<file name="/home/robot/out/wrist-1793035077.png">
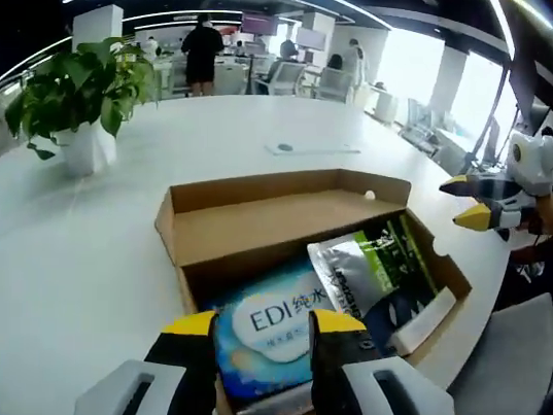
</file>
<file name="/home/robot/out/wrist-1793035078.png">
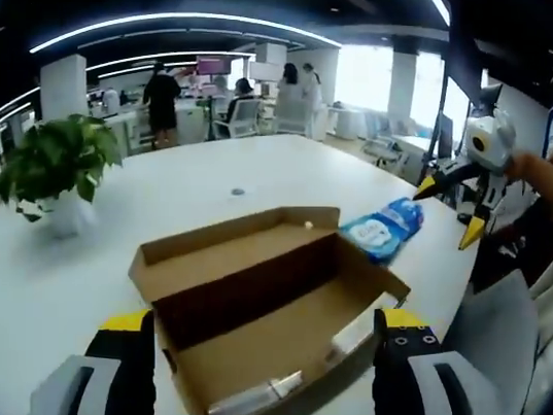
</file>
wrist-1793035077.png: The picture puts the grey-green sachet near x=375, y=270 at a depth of 7.9 in.
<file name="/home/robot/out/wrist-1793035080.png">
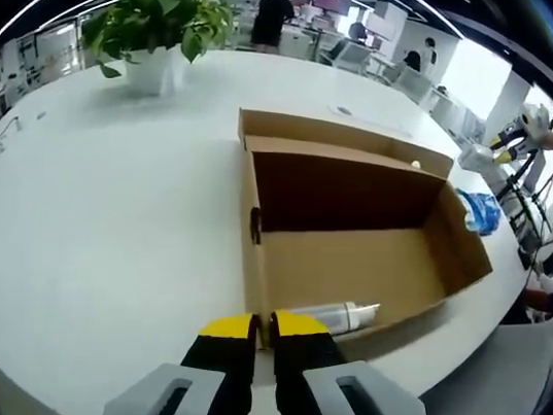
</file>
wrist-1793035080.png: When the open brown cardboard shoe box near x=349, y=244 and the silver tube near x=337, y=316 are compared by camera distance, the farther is the open brown cardboard shoe box.
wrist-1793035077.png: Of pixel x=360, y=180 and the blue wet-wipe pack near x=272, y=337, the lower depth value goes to the blue wet-wipe pack near x=272, y=337.
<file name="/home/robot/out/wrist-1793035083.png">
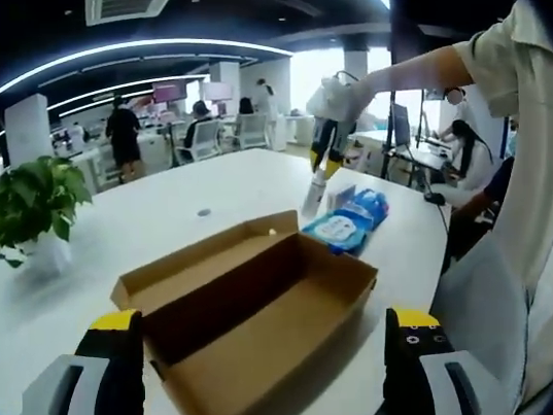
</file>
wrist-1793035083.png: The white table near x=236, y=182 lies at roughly 32.4 in from the camera.
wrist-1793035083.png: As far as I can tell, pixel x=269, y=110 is 134.0 in from the camera.
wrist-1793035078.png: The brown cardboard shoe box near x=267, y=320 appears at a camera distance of 11.1 in.
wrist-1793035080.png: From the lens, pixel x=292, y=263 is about 8.7 in away.
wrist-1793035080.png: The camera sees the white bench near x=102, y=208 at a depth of 8.3 in.
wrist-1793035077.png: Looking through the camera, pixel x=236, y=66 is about 98.7 in away.
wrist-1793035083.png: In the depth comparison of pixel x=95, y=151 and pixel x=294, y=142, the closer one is pixel x=95, y=151.
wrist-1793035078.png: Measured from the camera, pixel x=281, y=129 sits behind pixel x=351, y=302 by 110.0 in.
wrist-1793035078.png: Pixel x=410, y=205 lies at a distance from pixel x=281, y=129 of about 112.7 in.
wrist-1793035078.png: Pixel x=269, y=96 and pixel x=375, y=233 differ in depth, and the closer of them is pixel x=375, y=233.
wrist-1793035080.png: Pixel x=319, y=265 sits 8.9 in from the camera.
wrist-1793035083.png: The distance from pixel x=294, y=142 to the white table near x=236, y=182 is 179.4 in.
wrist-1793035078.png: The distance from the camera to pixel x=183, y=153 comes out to 35.0 in.
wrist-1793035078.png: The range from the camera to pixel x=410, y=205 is 20.0 in.
